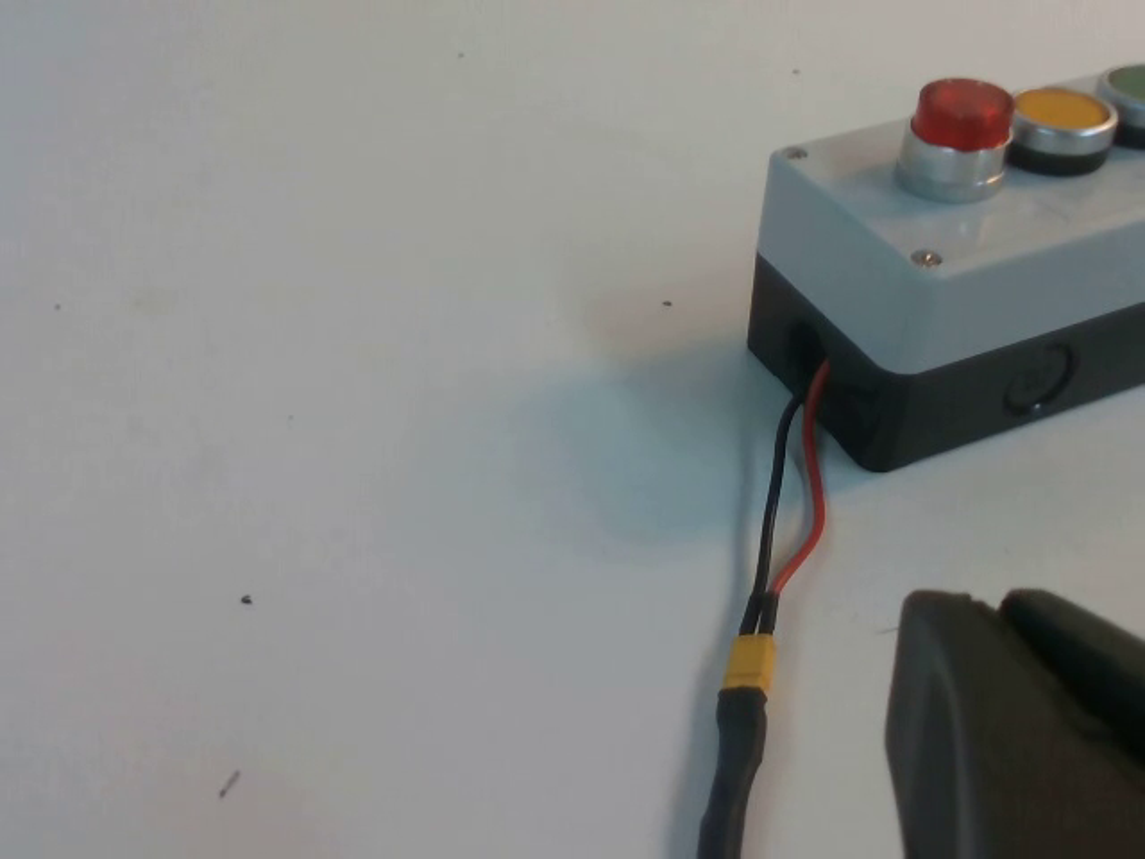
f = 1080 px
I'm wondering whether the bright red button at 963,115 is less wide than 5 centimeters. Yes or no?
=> yes
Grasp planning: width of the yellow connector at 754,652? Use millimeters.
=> around 10 millimeters
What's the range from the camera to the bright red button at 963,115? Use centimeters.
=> around 27.3 centimeters
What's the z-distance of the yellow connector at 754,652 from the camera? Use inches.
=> around 10.0 inches
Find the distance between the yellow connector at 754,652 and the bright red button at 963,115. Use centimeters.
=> around 14.3 centimeters
